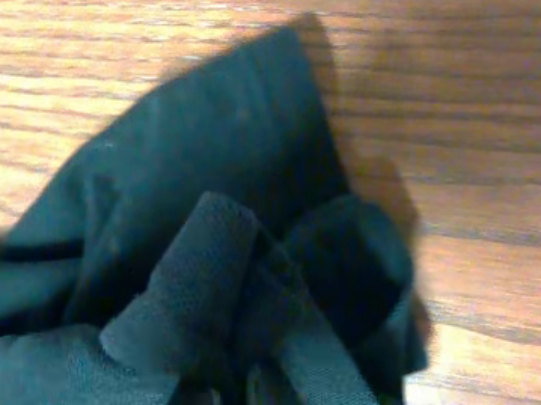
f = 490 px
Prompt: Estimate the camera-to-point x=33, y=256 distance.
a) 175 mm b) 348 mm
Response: a)

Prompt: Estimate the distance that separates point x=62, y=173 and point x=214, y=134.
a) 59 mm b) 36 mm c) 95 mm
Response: a)

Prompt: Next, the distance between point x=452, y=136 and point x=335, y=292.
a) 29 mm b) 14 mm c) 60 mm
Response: c)

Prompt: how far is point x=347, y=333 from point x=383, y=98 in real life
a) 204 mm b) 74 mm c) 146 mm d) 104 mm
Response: b)

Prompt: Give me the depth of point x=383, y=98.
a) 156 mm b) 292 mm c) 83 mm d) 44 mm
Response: a)

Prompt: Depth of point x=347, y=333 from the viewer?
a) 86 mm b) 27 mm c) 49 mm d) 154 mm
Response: d)

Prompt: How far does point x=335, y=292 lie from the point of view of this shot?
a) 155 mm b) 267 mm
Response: a)

